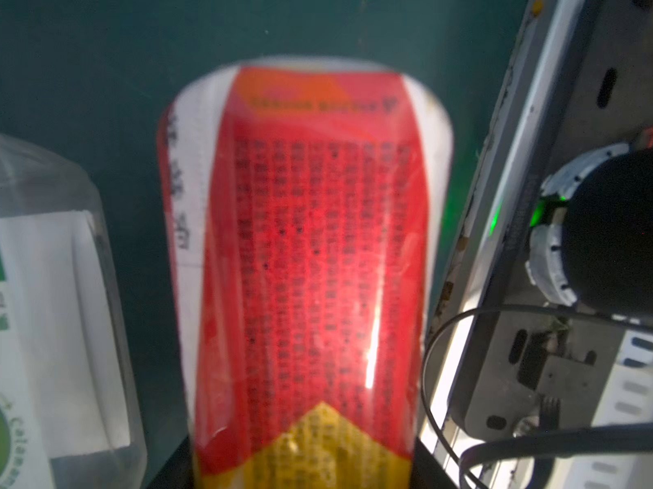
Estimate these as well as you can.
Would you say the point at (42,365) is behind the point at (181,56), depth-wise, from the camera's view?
No.

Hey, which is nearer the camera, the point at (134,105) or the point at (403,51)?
The point at (134,105).

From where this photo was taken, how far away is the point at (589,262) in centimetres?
About 12.0 centimetres.

